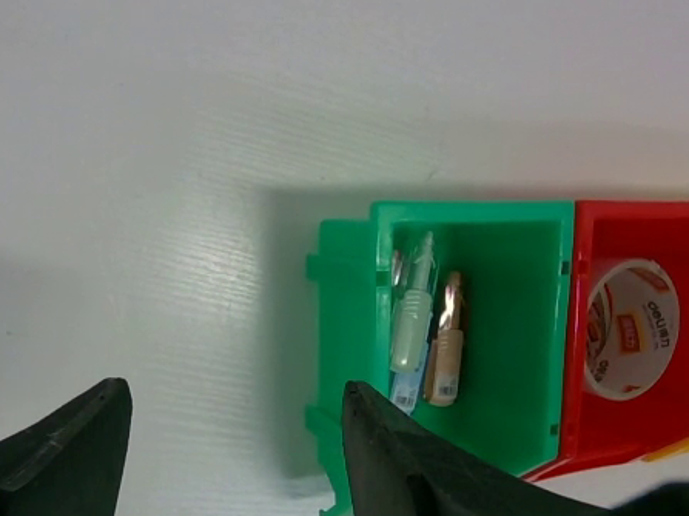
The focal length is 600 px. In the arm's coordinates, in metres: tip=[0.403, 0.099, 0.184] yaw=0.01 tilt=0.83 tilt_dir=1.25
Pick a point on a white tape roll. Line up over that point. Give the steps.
White tape roll: at (634, 313)
Where the gripper would land: (133, 320)
Error right in the picture ≈ 0.306 m
Error up in the picture ≈ -0.003 m
Picture right, in the arm's axes = (cos(yaw), sin(yaw)) = (cos(0.01), sin(0.01)) = (1.000, 0.010)
Picture up, in the arm's axes = (-sin(yaw), cos(yaw)) = (-0.010, 1.000)
Move = error right × picture right + error up × picture up = 0.306 × (1.000, 0.010) + (-0.003) × (-0.010, 1.000) = (0.306, 0.000) m
Target = tip + move = (0.403, 0.099) + (0.306, 0.000) = (0.709, 0.099) m
Length of the move = √(0.306² + 0.000²) = 0.306 m
Already lined up (within 0.02 m)? 0.306 ≥ 0.02, so no
